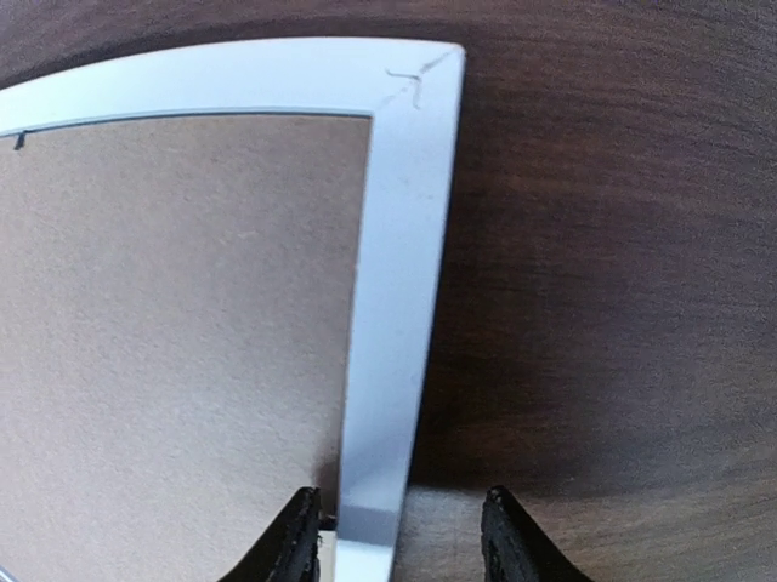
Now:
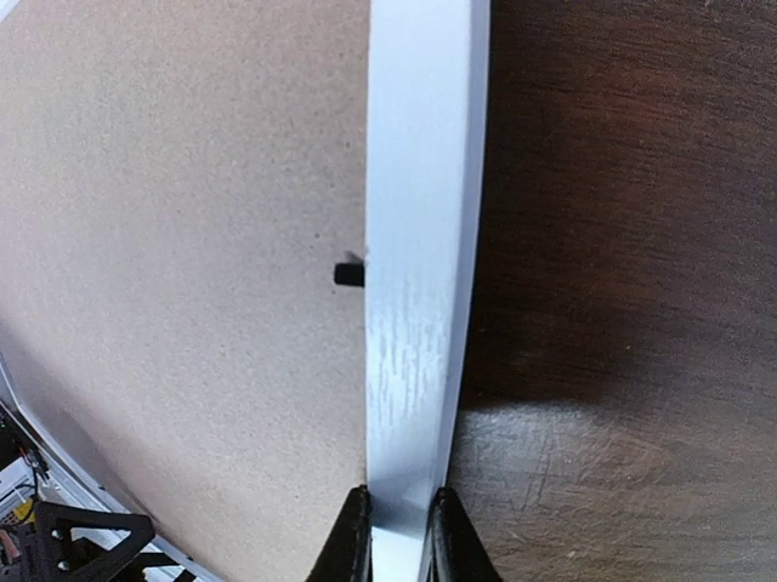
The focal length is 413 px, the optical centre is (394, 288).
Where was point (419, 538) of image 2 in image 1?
on the gripper
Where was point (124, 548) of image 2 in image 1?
out of view
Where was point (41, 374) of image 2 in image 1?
out of view
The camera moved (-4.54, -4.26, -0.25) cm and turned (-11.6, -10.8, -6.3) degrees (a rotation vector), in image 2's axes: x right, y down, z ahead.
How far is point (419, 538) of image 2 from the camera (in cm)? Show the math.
Same point in image 1: it moves with the camera, so can't triangulate
Depth by eye ≈ 6.9 cm
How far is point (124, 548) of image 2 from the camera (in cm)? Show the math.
Same point in image 1: out of view, so can't triangulate
Depth by eye ≈ 16.5 cm
